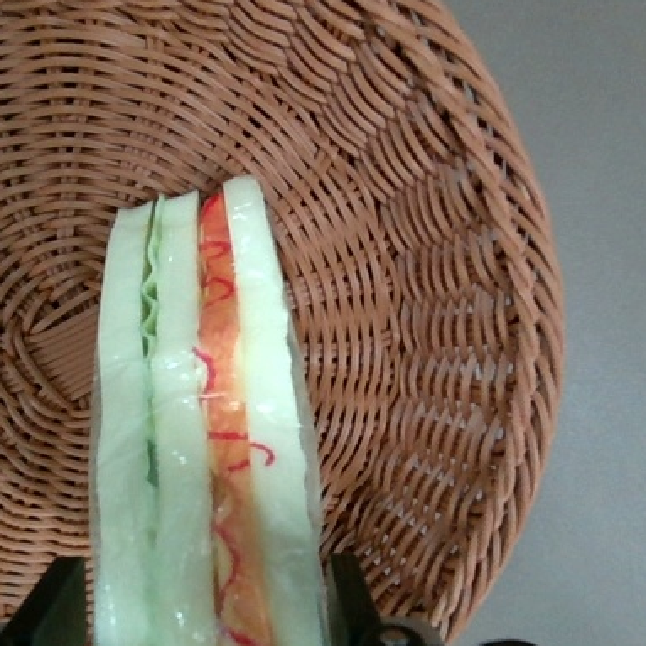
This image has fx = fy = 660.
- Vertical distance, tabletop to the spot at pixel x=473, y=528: 5.7 centimeters
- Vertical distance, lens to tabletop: 23.8 centimeters
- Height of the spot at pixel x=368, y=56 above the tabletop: 4.5 centimeters
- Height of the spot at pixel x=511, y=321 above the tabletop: 5.6 centimeters
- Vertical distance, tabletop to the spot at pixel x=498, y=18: 0.0 centimeters
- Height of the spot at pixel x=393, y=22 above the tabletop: 5.8 centimeters
